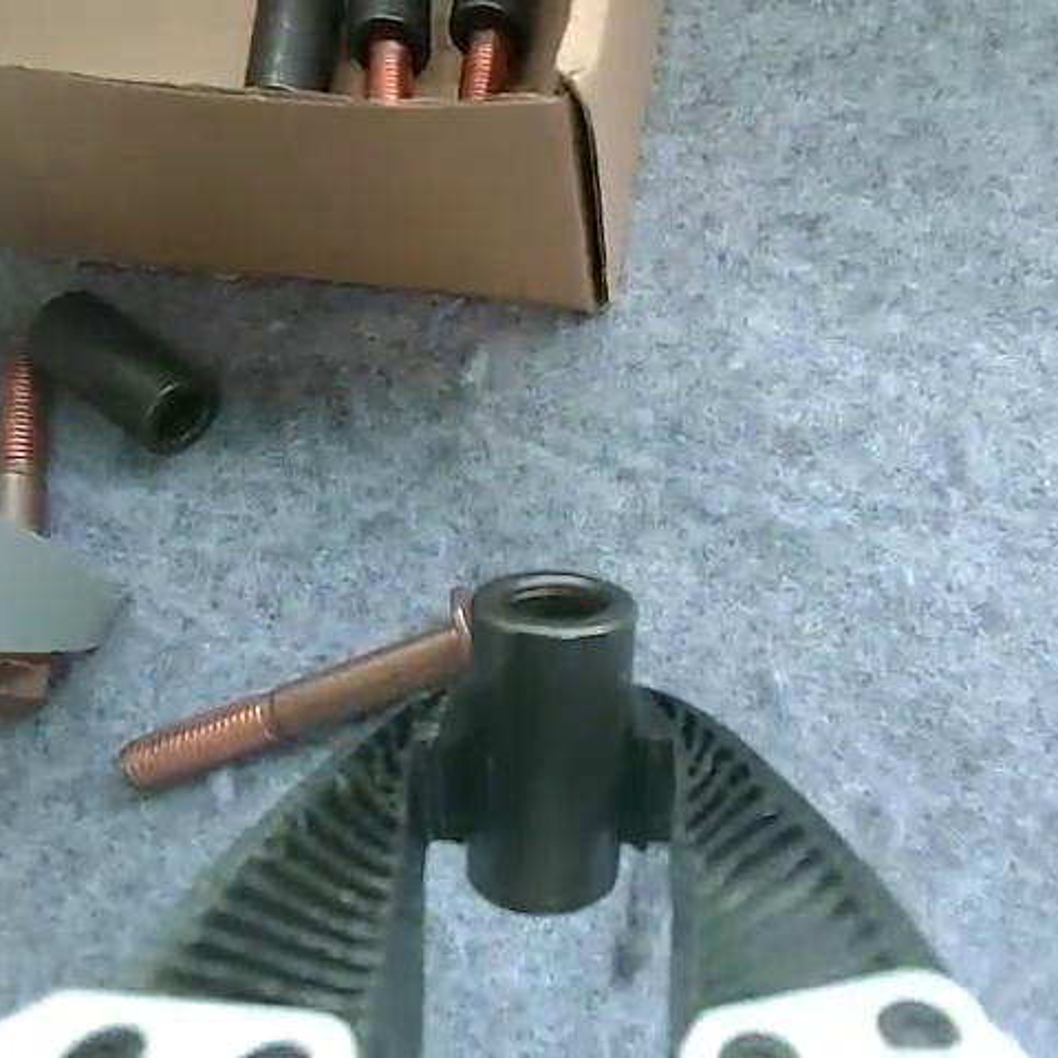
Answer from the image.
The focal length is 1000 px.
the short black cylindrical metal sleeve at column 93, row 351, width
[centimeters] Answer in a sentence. The physical width of the short black cylindrical metal sleeve at column 93, row 351 comes out to 1.7 cm.
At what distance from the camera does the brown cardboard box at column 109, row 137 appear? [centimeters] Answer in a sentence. As far as I can tell, the brown cardboard box at column 109, row 137 is 16.7 cm from the camera.
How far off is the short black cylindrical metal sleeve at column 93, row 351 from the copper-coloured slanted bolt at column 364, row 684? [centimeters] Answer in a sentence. The segment joining the copper-coloured slanted bolt at column 364, row 684 and the short black cylindrical metal sleeve at column 93, row 351 has a length of 8.4 cm.
